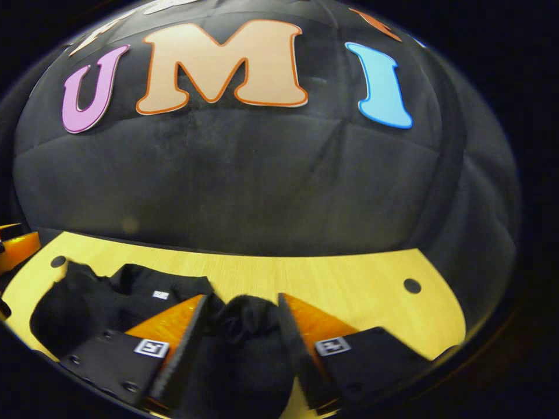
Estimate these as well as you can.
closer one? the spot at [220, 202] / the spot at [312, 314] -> the spot at [312, 314]
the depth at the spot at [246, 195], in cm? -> ~39.1 cm
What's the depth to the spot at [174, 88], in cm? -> ~27.1 cm
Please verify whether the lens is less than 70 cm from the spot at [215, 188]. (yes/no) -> yes
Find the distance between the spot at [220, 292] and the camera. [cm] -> ~28.5 cm
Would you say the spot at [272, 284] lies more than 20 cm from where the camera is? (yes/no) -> yes
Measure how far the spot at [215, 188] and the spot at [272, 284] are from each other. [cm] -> ~24.3 cm
